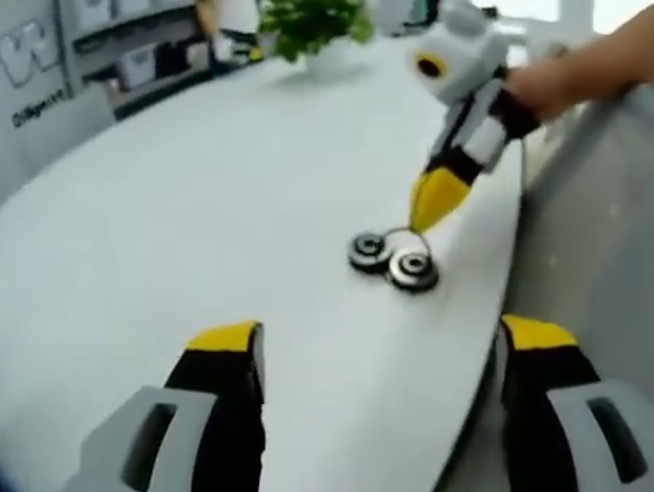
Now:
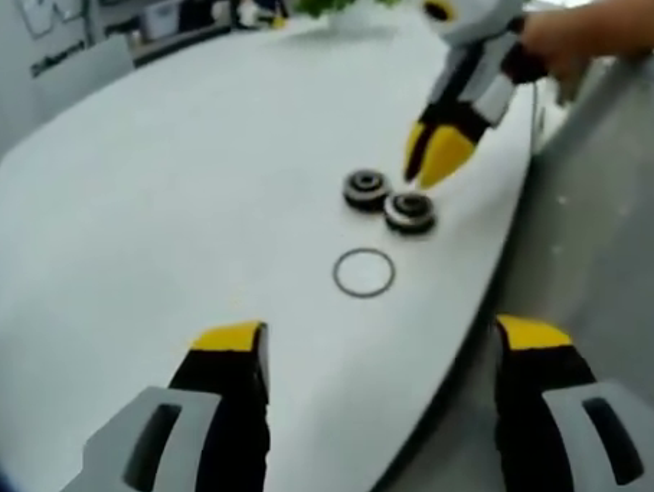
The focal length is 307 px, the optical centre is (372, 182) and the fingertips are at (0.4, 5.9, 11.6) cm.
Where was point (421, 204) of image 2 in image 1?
[425, 264]
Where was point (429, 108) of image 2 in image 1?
[431, 162]
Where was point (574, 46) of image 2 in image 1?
[562, 98]
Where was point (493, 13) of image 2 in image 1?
[480, 64]
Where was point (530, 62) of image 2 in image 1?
[521, 113]
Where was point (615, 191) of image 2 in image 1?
[604, 224]
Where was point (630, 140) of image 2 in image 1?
[615, 172]
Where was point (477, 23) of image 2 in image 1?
[467, 76]
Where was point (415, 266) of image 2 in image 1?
[426, 320]
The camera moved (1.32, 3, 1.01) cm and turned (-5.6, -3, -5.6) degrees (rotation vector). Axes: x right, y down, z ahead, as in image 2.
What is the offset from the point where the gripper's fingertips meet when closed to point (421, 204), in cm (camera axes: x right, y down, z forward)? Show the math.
In image 1: (425, 264)
Lens distortion: small
With the camera's turn undone = (425, 264) rotated by (5.6, 3, 5.6) degrees = (434, 239)
Shift in y = 239 - 204 = 35 px
Pixels from centre = 239 - 182 = 57 px
Depth = (focal length · move down - pixels from centre · move ahead) / shift = (307 · 3 - 57 · 1.01) / 35 = (921 - 57.57) / 35 = 863.43 / 35 = 24.7 cm
Right of the camera = (x - centre x) · depth / focal length = (421 - 372) · 24.7 / 307 = 3.9 cm
Down from the camera = (y - centre y) · depth / focal length = (204 - 182) · 24.7 / 307 = 1.8 cm
Offset = (right, down, depth) - fingertips = (3.9, 1.8, 24.7) - (0.4, 5.9, 11.6) = (3.5, -4.1, 13.1) cm
If I closed now, would that point be between the fingertips? no
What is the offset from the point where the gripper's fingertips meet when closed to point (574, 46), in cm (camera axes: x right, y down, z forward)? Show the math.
In image 1: (562, 98)
Lens distortion: too large to triangulate
Depth ≈ 20.4 cm
Right of the camera ≈ 17.4 cm
Down from the camera ≈ -11.7 cm
Offset = (right, down, depth) - fingertips = (17.4, -11.7, 20.4) - (0.4, 5.9, 11.6) = (17.0, -17.6, 8.8) cm
If I closed now, would that point be between the fingertips? no
